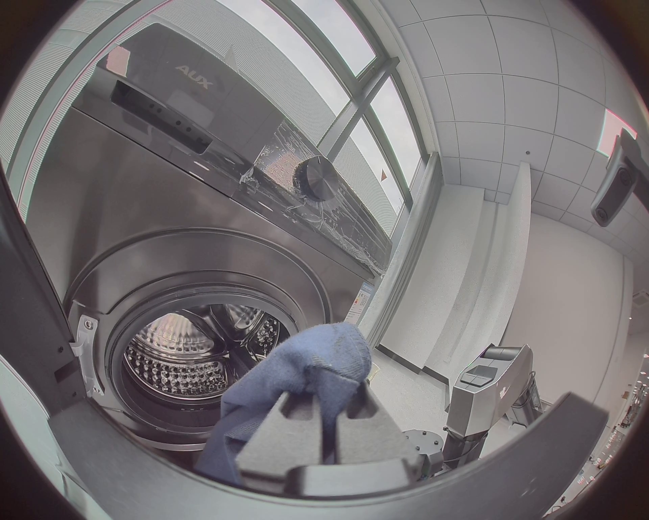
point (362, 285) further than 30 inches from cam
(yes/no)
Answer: no
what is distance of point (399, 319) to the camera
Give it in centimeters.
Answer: It's about 225.3 centimeters away.
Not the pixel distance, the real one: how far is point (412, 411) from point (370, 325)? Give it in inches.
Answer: ~39.4 inches
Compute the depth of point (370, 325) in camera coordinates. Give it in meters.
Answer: The depth is 1.888 meters.
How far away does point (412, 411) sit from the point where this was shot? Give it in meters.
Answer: Close to 1.006 meters.
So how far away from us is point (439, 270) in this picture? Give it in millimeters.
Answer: About 2185 millimeters.
